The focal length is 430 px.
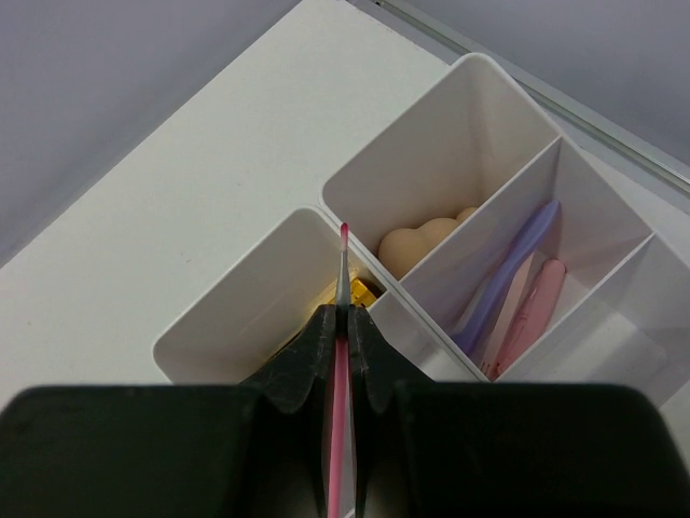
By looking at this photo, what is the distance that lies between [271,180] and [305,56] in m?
0.14

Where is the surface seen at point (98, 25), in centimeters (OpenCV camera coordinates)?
(-21.8, -20.8, 37.7)

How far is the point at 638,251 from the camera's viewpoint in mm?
174

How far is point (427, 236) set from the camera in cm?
22.1

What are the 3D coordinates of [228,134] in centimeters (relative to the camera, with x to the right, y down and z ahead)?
(-10.7, -11.7, 40.2)

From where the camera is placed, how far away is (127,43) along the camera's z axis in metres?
0.40

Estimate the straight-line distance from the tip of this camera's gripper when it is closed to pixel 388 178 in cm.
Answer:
7.9

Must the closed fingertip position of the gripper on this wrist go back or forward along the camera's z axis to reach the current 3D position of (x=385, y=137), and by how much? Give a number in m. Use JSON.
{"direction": "forward", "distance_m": 0.031}

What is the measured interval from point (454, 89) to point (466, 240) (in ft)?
0.22

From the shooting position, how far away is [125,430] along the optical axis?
32 mm

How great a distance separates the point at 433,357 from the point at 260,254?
13.7cm

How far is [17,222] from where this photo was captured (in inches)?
17.87

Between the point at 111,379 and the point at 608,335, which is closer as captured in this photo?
the point at 608,335

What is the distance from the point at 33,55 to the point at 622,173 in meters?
0.48

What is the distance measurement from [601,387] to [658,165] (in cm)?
32.4

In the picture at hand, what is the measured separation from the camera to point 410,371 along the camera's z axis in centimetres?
8.9

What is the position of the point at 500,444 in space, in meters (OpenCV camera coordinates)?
(0.012, 0.013, 0.030)

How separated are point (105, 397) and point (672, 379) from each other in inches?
10.85

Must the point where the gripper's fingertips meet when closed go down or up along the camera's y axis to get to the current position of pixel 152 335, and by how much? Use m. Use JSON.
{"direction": "down", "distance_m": 0.043}

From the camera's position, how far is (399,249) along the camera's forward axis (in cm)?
21.9

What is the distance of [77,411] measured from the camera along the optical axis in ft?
0.11

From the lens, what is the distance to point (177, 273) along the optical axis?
360 millimetres

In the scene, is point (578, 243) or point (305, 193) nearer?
point (578, 243)

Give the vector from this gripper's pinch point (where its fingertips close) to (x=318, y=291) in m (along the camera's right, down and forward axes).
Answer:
(-0.012, -0.002, 0.082)

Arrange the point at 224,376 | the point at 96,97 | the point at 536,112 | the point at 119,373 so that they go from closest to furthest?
1. the point at 536,112
2. the point at 224,376
3. the point at 119,373
4. the point at 96,97

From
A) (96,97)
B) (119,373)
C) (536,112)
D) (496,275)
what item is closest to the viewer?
(536,112)
